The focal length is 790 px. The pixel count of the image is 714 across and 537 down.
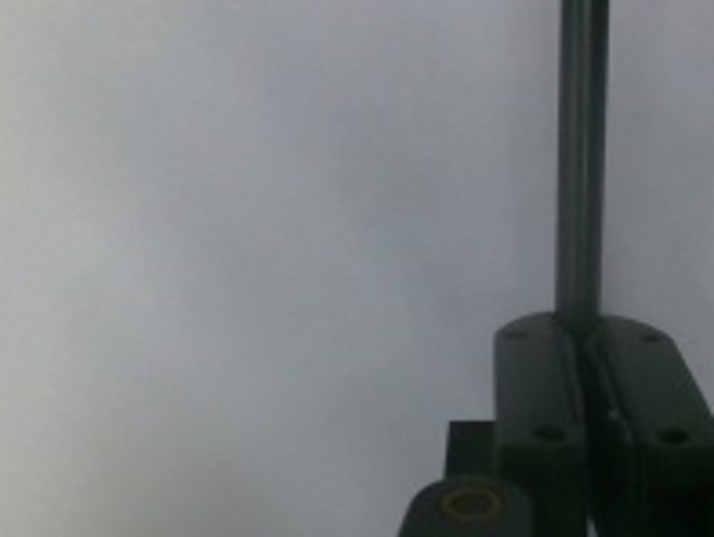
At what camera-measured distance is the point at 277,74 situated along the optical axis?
0.127 metres

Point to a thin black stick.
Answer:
(578,117)

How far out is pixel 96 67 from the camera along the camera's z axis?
0.136 m

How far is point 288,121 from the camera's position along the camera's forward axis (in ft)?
0.415

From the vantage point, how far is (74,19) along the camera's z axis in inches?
5.37

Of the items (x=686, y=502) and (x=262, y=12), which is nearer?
(x=686, y=502)

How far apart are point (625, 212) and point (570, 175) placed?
1.3 cm

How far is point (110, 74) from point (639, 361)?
0.095m

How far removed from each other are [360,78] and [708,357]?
0.067 metres

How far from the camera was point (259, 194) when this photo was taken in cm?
12.9

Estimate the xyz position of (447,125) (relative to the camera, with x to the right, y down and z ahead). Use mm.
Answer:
(14, -21, 119)

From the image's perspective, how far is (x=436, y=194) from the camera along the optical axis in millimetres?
120

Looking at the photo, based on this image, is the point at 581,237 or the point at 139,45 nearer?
the point at 581,237

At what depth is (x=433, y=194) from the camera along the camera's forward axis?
4.72 inches

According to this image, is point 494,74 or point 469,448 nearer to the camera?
point 469,448

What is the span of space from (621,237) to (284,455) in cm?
6.4

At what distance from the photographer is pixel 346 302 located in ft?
0.411

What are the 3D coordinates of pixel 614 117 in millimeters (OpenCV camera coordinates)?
(37, -22, 111)
